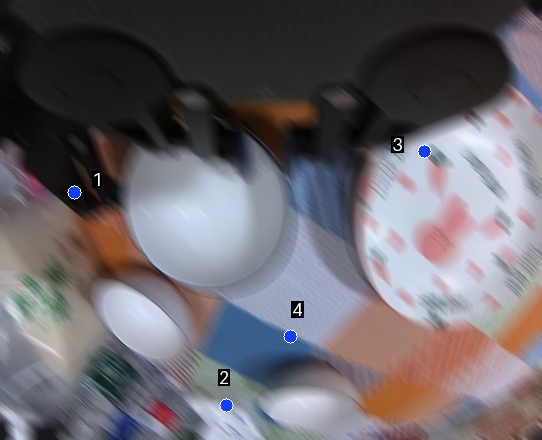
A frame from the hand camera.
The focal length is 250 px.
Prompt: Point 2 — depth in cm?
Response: 29.9 centimeters

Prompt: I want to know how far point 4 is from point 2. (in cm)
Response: 16.1 centimeters

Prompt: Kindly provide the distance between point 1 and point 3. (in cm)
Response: 25.8 centimeters

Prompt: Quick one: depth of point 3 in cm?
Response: 14.6 centimeters

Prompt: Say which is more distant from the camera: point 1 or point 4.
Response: point 4

